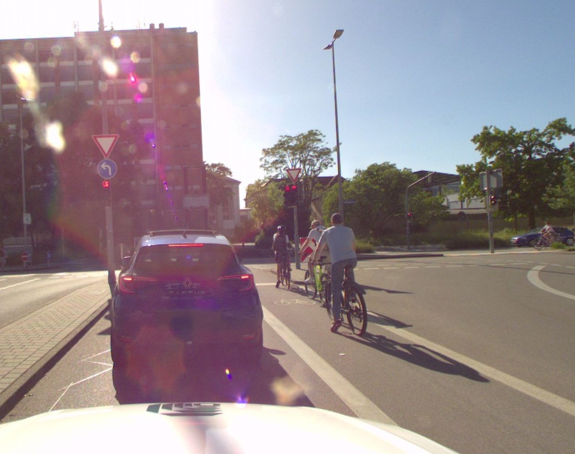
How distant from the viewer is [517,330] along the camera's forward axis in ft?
25.7

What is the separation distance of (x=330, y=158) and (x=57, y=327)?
6967cm

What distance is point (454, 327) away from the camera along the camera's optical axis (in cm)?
790

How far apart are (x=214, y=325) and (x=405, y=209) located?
44.3 meters

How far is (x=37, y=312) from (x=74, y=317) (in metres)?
0.95

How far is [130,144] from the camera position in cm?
5256

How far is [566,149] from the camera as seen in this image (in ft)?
170

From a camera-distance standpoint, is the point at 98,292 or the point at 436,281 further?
the point at 436,281

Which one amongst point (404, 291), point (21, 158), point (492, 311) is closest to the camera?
point (492, 311)

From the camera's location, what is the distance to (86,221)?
1837 inches

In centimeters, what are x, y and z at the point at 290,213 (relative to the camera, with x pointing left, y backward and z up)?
(16, -4009, 115)

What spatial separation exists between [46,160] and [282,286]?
1639 inches

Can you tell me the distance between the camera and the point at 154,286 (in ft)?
15.6

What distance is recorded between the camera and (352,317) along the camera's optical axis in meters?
8.06

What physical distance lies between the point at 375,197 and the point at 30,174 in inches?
1434

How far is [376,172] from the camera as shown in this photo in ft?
165

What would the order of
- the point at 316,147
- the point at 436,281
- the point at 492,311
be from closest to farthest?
the point at 492,311 → the point at 436,281 → the point at 316,147

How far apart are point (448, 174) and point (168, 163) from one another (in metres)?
45.7

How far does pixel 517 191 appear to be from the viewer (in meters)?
49.9

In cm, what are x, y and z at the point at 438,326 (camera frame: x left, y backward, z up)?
(-223, -791, -156)

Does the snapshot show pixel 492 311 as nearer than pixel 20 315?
No

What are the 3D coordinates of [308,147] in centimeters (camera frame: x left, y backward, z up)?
(-222, -6970, 1170)

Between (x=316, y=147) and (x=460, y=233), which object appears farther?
(x=316, y=147)
